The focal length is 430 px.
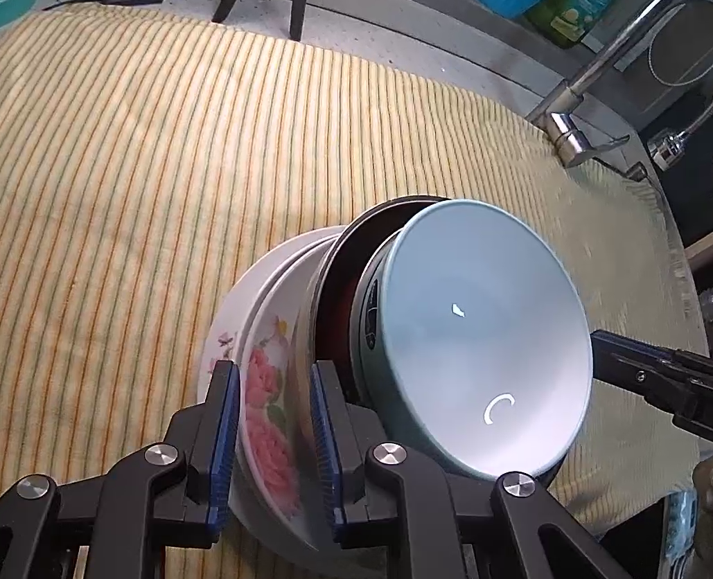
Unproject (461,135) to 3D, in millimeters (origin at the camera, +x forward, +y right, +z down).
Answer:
(390, 107, -147)

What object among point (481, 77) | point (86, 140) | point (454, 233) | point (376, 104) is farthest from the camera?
point (481, 77)

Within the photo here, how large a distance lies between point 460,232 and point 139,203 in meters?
0.183

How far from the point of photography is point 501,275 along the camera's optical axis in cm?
17.9

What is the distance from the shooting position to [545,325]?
0.582 ft

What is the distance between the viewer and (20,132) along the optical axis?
0.203 m

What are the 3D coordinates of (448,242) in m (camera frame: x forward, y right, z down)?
(0.164, 0.036, -0.018)

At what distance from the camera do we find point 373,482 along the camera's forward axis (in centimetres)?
7.6

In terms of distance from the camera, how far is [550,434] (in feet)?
0.489

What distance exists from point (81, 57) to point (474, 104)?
0.388 metres

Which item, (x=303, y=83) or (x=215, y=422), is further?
(x=303, y=83)

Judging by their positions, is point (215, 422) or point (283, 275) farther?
point (283, 275)

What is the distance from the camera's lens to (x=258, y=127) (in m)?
0.285

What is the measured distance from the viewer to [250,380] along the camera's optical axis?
172mm

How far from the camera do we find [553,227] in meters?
0.405

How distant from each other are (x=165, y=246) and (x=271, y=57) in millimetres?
204

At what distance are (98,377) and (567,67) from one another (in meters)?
0.721
